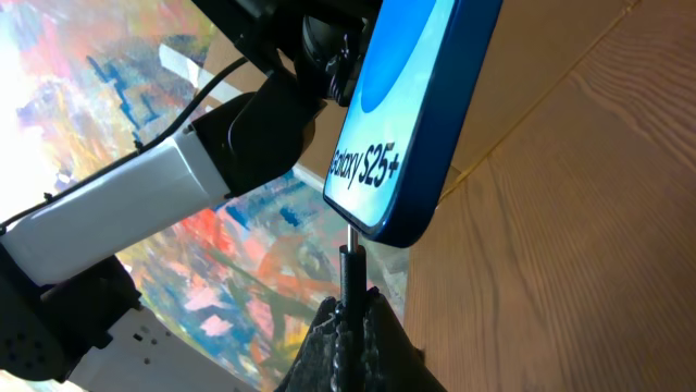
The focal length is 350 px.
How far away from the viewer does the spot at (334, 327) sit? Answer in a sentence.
Looking through the camera, the spot at (334, 327) is about 0.08 metres away.

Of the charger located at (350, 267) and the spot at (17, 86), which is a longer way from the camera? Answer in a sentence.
Looking at the charger located at (350, 267) and the spot at (17, 86), the one further back is the spot at (17, 86).

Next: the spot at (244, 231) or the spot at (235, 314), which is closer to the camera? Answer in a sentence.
Comparing how far the spot at (244, 231) and the spot at (235, 314) are from the camera, the nearer is the spot at (244, 231).

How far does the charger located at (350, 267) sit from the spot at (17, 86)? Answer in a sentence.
The segment joining the spot at (17, 86) and the charger located at (350, 267) has a length of 1.24 metres.

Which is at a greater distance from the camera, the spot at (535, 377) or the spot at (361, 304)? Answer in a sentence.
For the spot at (535, 377) versus the spot at (361, 304), the deeper object is the spot at (535, 377).

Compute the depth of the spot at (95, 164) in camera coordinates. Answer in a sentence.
Along the camera's viewing axis, the spot at (95, 164) is 1.01 metres out.

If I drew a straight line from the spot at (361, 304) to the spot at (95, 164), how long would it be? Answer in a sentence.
Measured in 3D, the distance from the spot at (361, 304) to the spot at (95, 164) is 1.18 metres.

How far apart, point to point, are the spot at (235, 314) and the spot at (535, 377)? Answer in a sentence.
Measured point to point, the spot at (235, 314) and the spot at (535, 377) are 1.06 metres apart.

